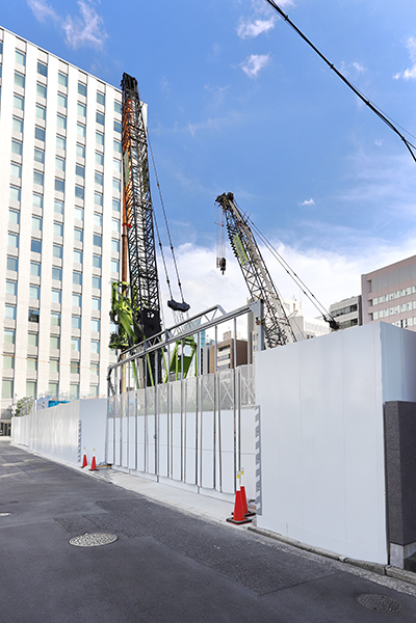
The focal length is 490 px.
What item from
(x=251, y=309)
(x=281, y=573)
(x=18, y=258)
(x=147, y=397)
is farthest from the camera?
(x=18, y=258)

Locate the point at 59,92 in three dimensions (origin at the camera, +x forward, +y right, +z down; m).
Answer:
(70.44, -21.38, -31.59)

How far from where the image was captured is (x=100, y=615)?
17.3 feet

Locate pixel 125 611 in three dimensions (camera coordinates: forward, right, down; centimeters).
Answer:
(539, -91, 331)

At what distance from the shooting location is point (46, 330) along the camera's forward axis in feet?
211

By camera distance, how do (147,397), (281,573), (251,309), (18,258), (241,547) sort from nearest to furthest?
(281,573)
(241,547)
(251,309)
(147,397)
(18,258)

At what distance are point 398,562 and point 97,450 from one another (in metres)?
18.6

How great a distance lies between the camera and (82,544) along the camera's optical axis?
27.0 ft

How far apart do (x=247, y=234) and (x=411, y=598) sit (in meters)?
53.3

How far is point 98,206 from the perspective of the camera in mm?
72312

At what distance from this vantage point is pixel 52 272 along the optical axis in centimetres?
6606

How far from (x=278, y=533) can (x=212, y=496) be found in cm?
465

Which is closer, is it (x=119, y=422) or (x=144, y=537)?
(x=144, y=537)

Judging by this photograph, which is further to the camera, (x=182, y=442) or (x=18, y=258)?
(x=18, y=258)

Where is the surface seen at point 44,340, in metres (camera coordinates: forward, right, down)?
(64.06, -21.49, 3.75)

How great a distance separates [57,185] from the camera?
6869 centimetres

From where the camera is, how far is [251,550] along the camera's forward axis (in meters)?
7.79

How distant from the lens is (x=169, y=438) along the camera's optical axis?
15.9 meters

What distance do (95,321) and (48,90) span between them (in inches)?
1315

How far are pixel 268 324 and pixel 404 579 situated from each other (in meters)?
47.9

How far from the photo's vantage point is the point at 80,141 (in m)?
71.9

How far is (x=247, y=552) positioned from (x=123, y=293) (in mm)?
24918

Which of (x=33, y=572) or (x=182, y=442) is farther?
(x=182, y=442)
